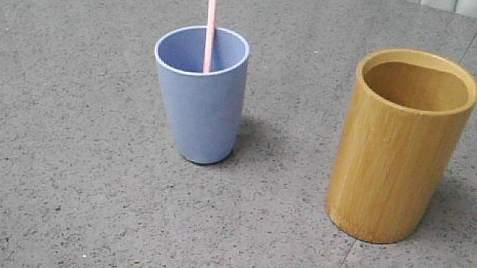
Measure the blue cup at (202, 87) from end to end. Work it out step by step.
True size ≈ 12.1 cm
Opposite edges: (202, 26), (202, 163)
Size in the image = 163 − 26 = 137 px
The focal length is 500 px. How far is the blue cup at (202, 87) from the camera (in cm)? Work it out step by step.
Depth = focal length × true size / size in the image = 500 × 12.1 / 137 = 44.2 cm
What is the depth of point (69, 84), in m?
0.567
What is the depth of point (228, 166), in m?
0.478
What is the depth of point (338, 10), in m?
0.704
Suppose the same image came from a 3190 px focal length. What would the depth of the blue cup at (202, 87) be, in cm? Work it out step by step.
Depth = focal length × true size / size in the image = 3190 × 12.1 / 137 = 281.7 cm
